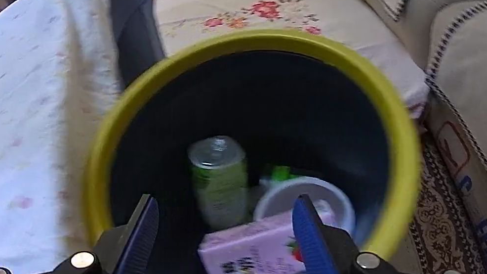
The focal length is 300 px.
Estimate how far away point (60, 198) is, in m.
0.155
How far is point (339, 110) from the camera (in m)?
0.243
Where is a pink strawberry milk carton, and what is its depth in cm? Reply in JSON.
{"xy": [252, 256], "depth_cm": 24.7}
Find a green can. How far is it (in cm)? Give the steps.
Position in the image: (220, 181)
Endpoints: (193, 187), (247, 178)
Size in pixels = sqrt((247 - 193)**2 + (187 - 178)**2) = 55 px
True size ~ 5.7 cm
Depth = focal length * true size / size in pixels = 300 * 5.7 / 55 = 31.1 cm
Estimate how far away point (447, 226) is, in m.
0.658
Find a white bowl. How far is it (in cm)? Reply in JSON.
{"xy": [281, 202], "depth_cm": 27.5}
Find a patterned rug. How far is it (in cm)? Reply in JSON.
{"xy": [454, 199], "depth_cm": 69.0}
